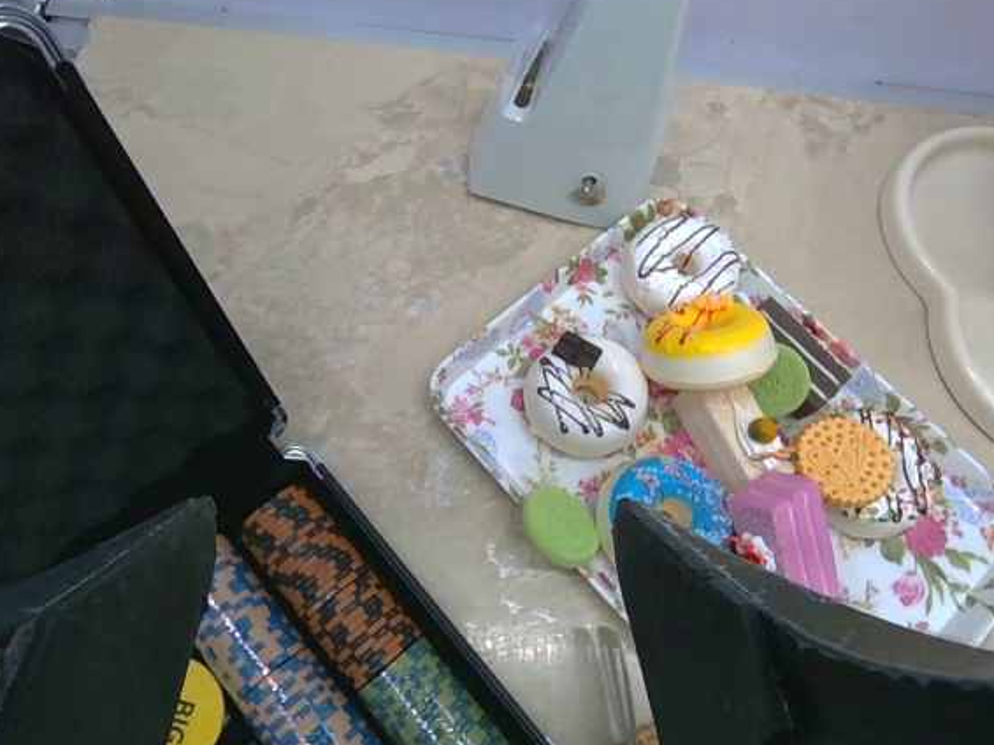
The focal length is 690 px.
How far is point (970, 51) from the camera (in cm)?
49.7
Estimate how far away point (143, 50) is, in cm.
46.7
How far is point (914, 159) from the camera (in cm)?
46.0
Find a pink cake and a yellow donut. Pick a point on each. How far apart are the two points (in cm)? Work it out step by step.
Pink cake: at (777, 508), depth ≈ 31.7 cm
Yellow donut: at (710, 343), depth ≈ 33.8 cm
Difference across the image ≈ 8.2 cm
Depth difference = 33.8 - 31.7 = 2.1 cm
Total distance = √(difference across the image² + depth difference²) = √(8.2² + 2.1²) = 8.5 cm
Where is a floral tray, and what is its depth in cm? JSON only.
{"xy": [928, 578], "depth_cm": 37.0}
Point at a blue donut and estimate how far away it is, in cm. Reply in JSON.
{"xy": [659, 482], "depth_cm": 34.5}
